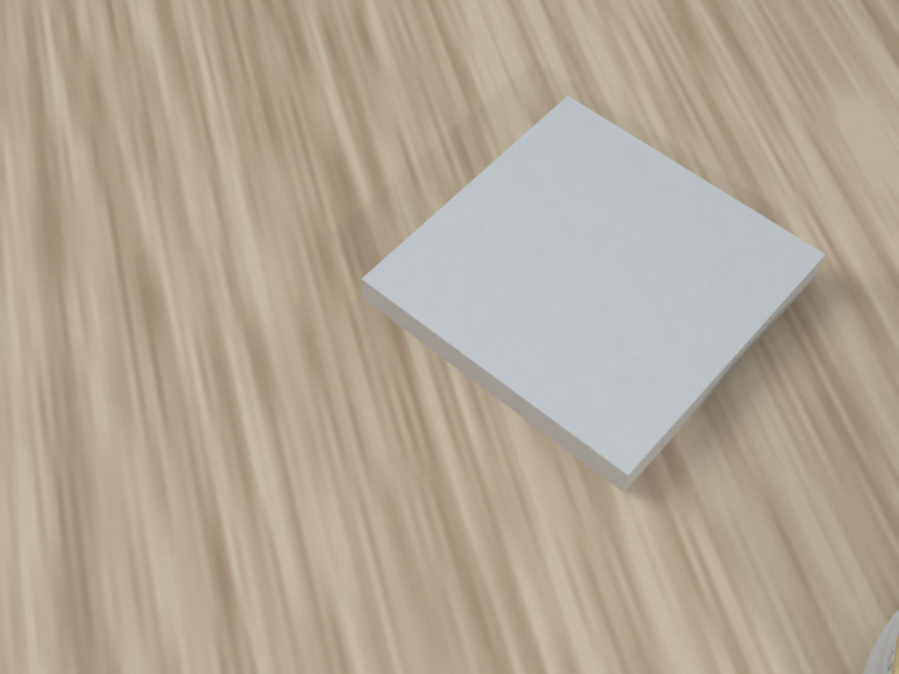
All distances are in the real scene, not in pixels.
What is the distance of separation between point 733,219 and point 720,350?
3.9 cm

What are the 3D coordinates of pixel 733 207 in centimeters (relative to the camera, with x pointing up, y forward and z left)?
(3.2, 31.8, -7.1)

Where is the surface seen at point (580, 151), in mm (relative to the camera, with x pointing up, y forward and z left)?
(48, 328, -34)

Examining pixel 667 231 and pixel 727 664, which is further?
pixel 667 231

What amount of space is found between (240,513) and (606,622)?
0.272ft

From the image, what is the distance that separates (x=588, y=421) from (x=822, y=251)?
0.083 metres

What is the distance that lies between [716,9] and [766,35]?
1.7cm

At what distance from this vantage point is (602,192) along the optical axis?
321 mm

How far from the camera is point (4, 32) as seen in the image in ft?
1.194

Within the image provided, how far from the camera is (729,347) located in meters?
0.296

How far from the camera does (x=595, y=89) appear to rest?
1.154 feet

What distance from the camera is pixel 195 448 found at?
291 millimetres

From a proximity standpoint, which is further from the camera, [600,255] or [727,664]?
[600,255]

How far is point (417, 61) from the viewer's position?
0.358 meters

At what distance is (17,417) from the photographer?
29.5 centimetres

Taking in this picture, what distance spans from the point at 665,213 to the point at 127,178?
0.140m

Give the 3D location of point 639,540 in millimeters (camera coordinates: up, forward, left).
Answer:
(-44, 278, -42)

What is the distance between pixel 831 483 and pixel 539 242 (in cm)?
8.9

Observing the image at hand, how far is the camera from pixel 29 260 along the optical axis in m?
0.320

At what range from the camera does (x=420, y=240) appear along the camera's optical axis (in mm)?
313
